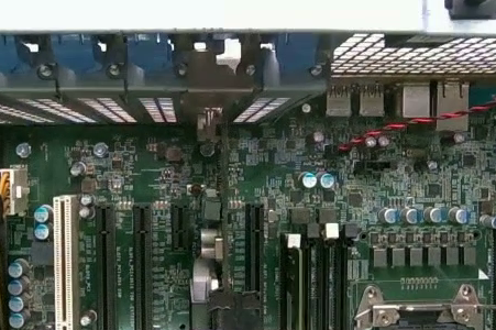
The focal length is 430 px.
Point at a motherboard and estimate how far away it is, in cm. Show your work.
Location: (359, 244)
Edge pixels: (6, 233), (492, 245)
Size in pixels = √((492 − 6)² + (245 − 233)²) = 486 px
Actual size ≈ 27.4 cm
Depth = focal length × actual size ÷ size in pixels = 430 × 27.4 ÷ 486 = 24.2 cm
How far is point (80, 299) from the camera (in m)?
0.235
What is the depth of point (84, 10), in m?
0.088
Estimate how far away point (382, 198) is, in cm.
24.3
